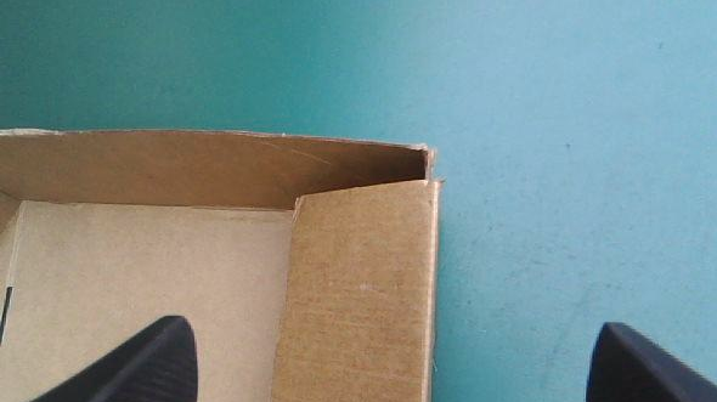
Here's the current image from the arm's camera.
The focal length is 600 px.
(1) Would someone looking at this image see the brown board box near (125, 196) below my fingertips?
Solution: no
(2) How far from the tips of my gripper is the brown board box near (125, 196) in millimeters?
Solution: 307 millimetres
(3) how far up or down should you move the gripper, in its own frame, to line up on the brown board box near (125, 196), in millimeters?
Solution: down 56 millimetres
